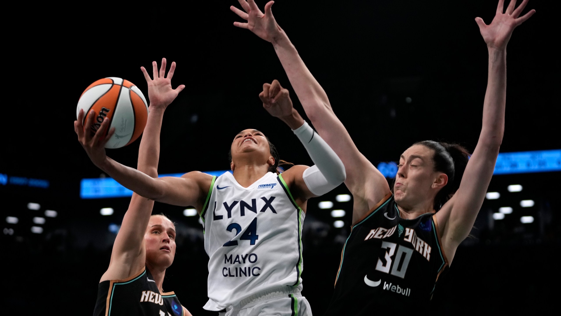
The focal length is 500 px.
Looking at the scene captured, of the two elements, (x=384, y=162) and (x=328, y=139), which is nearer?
(x=328, y=139)

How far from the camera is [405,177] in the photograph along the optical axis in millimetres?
3369

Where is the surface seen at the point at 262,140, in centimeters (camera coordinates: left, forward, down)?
(13, 367, -13)

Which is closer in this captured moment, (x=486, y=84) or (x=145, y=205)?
(x=145, y=205)

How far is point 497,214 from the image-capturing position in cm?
1656

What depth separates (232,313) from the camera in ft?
10.1

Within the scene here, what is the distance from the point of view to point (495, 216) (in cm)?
1655

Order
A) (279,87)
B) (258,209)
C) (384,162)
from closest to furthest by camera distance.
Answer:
(279,87), (258,209), (384,162)

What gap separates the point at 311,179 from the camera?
3.09m

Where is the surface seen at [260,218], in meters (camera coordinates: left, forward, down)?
(0.13, 3.19, 0.38)

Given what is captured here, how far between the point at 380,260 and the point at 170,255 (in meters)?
2.12

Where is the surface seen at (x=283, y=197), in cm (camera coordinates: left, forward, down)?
(-2, 327, 26)

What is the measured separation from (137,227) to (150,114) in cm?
86

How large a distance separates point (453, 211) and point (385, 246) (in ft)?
1.73

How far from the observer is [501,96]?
120 inches

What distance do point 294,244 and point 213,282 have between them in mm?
573

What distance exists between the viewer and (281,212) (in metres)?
3.22

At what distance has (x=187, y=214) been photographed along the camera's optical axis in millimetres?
19359

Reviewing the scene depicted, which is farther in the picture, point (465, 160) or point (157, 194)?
point (465, 160)

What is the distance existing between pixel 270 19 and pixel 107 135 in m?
1.34

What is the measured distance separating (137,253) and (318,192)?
1634mm

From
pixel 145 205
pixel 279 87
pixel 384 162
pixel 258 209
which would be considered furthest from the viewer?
pixel 384 162

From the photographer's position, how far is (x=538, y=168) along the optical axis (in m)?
14.5
